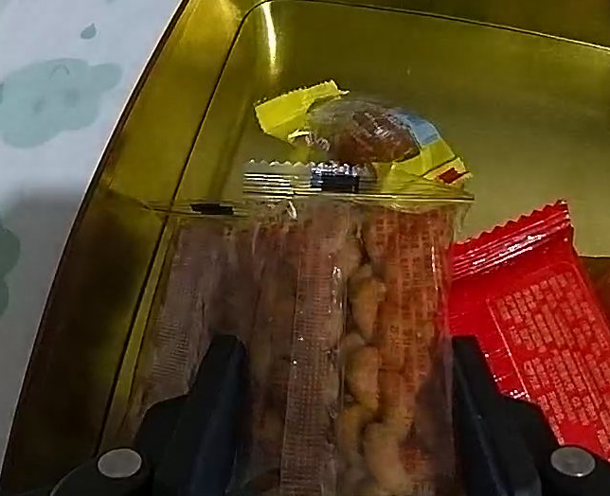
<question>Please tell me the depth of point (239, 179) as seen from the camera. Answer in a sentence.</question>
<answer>The estimated depth of point (239, 179) from the camera is 189 mm.</answer>
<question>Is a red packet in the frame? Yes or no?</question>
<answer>yes</answer>
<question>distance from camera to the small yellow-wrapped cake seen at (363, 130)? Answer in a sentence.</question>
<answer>The small yellow-wrapped cake seen at (363, 130) sits 161 mm from the camera.</answer>
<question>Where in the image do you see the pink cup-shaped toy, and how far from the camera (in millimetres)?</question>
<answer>I can't spot any pink cup-shaped toy.</answer>
